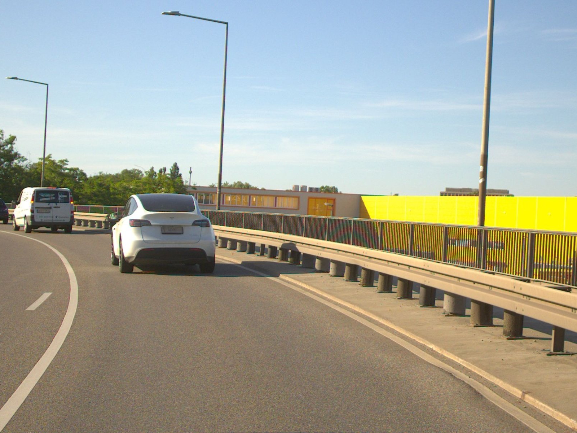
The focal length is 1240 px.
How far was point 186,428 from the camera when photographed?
8027mm

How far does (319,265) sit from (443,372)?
1514 cm

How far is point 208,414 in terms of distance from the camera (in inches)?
339

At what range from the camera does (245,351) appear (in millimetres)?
12241

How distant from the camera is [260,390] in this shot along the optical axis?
9705 mm

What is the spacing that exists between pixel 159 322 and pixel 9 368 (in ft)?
14.2

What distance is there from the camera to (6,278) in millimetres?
22979

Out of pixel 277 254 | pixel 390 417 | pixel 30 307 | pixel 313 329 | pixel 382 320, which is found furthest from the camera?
pixel 277 254

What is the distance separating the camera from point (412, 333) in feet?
45.8

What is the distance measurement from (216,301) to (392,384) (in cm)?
820

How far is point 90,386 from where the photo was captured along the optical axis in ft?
32.6

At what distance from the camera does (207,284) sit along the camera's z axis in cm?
2127

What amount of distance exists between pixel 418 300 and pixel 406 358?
5721 mm

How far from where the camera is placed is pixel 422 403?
9.27 m

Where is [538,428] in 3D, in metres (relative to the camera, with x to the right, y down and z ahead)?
(1.65, 1.39, 8.13)

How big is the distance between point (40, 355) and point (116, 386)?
2124 mm

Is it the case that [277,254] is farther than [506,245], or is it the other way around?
[277,254]

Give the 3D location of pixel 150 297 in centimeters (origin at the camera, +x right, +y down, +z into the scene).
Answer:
(-209, 122, 1872)

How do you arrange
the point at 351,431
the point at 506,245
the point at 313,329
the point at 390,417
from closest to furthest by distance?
the point at 351,431
the point at 390,417
the point at 313,329
the point at 506,245

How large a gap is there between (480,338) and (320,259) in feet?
42.7

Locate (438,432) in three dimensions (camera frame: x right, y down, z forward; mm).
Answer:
(984, 1405, 8099)

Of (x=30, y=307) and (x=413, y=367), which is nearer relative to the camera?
(x=413, y=367)
